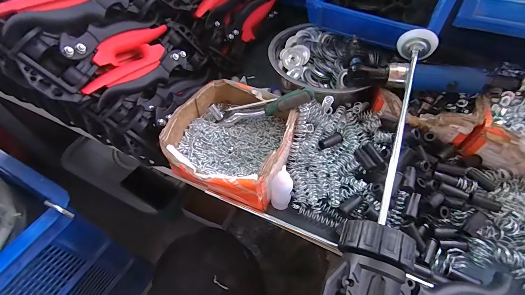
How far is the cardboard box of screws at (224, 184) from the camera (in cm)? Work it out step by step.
Edge pixels: (173, 112), (286, 161)
True size parallel to the image plane ≈ 17.1 cm
Apparent size = √((286 - 173)² + (161 - 112)²) = 123 px
Focal length ≈ 270 px
Distance from the camera = focal length × true size / apparent size = 270 × 17.1 / 123 = 37.5 cm
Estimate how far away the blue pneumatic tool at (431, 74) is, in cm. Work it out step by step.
Edge pixels: (347, 71), (520, 80)
True size parallel to the image plane ≈ 24.4 cm
Apparent size = √((520 - 347)² + (80 - 71)²) = 173 px
Distance from the camera = focal length × true size / apparent size = 270 × 24.4 / 173 = 38.1 cm
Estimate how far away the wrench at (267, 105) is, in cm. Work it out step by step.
Edge pixels: (212, 116), (312, 98)
True size parallel to the image plane ≈ 14.0 cm
Apparent size = √((312 - 212)² + (116 - 98)²) = 102 px
Distance from the camera = focal length × true size / apparent size = 270 × 14.0 / 102 = 37.1 cm
